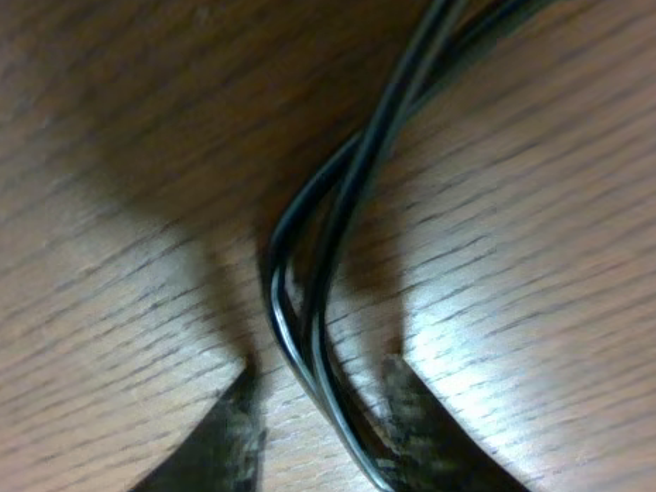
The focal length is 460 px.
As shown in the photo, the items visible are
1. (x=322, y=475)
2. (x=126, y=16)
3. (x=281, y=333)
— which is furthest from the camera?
(x=322, y=475)

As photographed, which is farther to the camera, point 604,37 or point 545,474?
point 545,474

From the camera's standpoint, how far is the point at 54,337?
0.09m

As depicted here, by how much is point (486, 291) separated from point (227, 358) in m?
0.05

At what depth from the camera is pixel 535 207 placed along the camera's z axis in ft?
0.26

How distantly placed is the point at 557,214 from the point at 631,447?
7.7 centimetres

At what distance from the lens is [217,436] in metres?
0.07

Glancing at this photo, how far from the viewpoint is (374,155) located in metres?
0.07

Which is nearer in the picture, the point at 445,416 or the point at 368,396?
the point at 445,416

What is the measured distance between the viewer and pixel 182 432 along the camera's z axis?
0.344ft

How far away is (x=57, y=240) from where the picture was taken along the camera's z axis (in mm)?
78

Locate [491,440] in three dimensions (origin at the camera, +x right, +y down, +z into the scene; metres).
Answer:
(0.040, 0.047, 0.112)

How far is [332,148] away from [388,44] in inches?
0.65

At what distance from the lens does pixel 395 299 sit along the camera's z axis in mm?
85

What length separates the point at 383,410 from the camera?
0.329ft

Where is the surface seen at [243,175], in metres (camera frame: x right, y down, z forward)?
(-0.013, -0.011, 0.072)

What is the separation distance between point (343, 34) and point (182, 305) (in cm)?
5.6

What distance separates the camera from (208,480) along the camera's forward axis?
62mm

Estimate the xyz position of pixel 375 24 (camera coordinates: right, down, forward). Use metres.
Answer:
(0.007, -0.030, 0.063)

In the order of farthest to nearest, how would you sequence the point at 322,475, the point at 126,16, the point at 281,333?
the point at 322,475 > the point at 281,333 > the point at 126,16

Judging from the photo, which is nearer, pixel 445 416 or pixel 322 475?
pixel 445 416

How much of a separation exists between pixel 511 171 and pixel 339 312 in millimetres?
38

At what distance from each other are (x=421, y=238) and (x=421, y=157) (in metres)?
0.01
